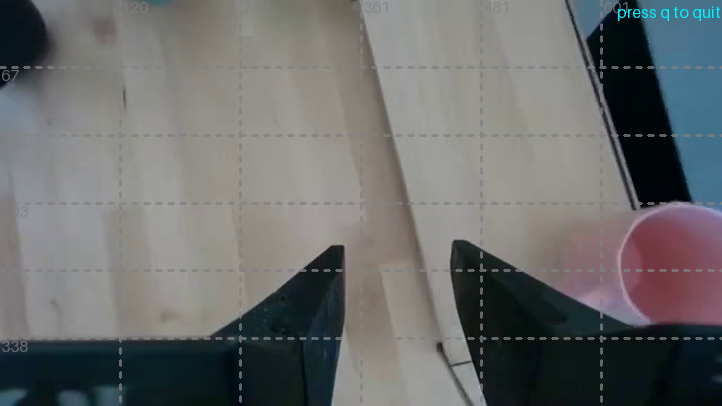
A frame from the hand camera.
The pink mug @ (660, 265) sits 30.4cm from the gripper's fingertips.
